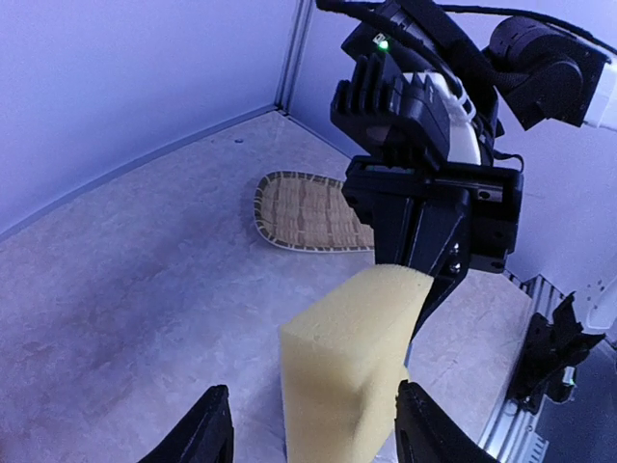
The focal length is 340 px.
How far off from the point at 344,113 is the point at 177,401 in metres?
0.36

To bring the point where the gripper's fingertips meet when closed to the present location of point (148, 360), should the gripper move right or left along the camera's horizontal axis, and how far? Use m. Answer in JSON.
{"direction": "left", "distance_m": 0.192}

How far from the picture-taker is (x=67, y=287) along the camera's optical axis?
380 millimetres

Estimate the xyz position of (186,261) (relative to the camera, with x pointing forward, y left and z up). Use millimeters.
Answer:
(458, 173, -42)

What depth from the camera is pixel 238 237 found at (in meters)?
0.51

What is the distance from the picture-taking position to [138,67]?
46.5 cm

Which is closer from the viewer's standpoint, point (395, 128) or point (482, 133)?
point (395, 128)

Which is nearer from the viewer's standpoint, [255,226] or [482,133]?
[482,133]

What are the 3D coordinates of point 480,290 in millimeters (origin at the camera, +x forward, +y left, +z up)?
(547, -303, -104)

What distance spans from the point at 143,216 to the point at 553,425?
742 mm

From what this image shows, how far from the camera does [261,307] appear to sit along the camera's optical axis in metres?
0.44

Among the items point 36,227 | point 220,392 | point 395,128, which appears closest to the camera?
point 220,392

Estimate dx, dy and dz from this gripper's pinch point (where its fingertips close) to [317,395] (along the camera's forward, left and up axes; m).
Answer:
(0.010, -0.001, -0.004)

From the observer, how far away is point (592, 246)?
506 millimetres

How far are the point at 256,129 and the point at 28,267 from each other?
520 millimetres

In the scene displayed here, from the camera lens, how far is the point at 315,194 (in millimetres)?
584

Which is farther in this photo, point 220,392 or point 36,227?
point 36,227

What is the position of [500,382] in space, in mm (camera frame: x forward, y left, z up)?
(432, -294, -231)

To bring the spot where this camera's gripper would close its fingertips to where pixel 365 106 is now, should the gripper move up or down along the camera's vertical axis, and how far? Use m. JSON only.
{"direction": "up", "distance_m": 0.091}

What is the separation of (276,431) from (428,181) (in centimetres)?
32.0

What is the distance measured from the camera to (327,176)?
25.61 inches

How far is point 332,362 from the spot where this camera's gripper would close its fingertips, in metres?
0.01

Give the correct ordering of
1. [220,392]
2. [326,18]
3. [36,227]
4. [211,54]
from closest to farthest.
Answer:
[220,392] → [36,227] → [211,54] → [326,18]

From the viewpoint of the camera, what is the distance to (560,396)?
423 millimetres

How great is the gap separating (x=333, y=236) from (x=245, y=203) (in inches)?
6.12

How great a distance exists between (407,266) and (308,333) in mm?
67

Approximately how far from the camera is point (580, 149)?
44.9cm
